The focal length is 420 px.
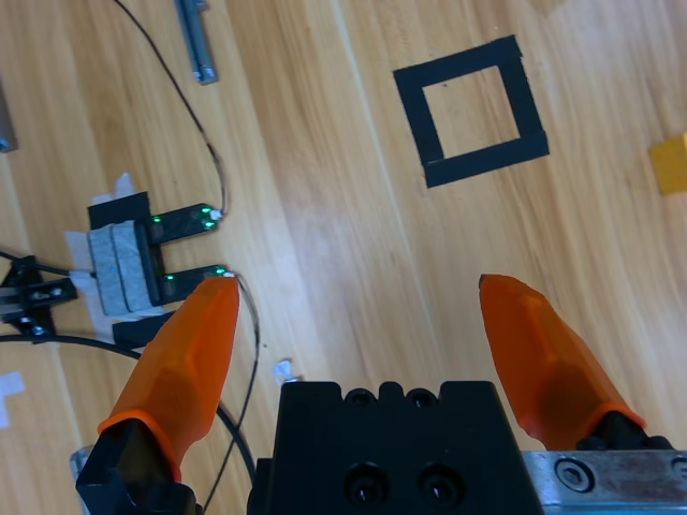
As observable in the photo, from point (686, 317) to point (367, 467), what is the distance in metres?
0.378

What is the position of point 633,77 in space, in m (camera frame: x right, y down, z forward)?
(0.234, -0.152, 0.334)

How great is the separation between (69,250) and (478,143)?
36.1 centimetres

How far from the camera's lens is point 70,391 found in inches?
14.31

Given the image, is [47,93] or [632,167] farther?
[47,93]

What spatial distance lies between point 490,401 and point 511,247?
0.288m

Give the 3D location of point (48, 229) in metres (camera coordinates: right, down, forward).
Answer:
(-0.259, -0.033, 0.366)

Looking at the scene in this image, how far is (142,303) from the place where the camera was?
1.125ft

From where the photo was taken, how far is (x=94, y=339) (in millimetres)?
362

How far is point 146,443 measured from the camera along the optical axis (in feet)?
0.271

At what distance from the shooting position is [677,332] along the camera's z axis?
1.091 ft

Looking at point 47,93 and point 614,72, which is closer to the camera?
point 614,72

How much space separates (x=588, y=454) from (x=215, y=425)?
13.22 inches

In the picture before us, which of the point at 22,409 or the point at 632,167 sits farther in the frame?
the point at 22,409

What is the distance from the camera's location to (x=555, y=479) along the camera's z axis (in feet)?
0.234

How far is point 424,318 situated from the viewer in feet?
1.134

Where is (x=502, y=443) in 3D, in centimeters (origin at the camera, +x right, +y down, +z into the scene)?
(2.7, 3.0, 7.0)

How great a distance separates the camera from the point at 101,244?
0.345 metres

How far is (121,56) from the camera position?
36.2 cm

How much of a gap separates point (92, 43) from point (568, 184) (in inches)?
16.60

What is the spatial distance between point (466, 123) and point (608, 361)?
224 millimetres
